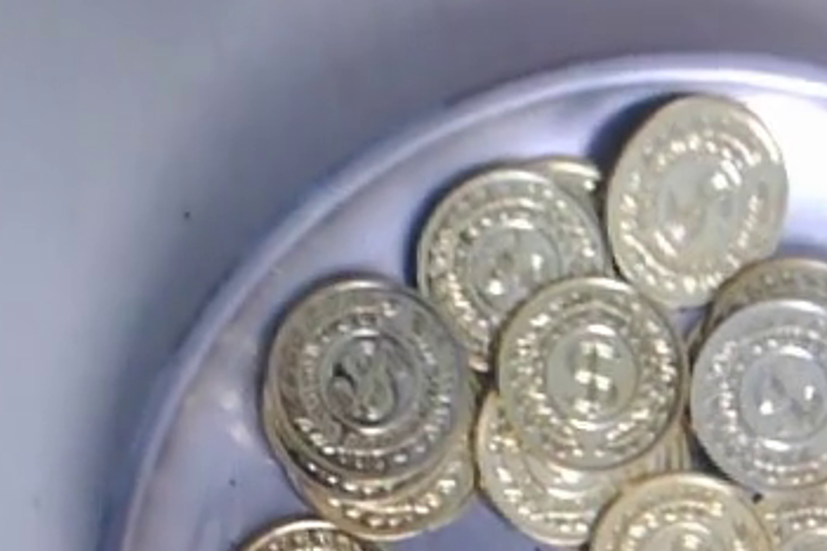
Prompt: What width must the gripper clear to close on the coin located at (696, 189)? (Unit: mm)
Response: 33

